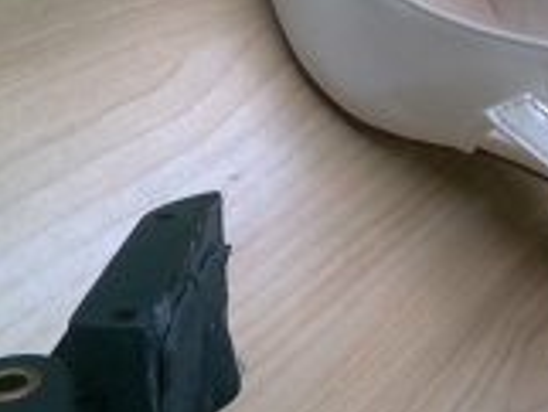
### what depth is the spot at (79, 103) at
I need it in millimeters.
approx. 191 mm

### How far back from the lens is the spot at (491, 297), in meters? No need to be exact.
approx. 0.21 m

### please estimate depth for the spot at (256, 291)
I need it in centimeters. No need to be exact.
approx. 19 cm

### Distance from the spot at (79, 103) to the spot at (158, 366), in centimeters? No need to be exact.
approx. 13 cm

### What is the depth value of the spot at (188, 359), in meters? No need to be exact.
approx. 0.09 m

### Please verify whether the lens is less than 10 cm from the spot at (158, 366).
yes

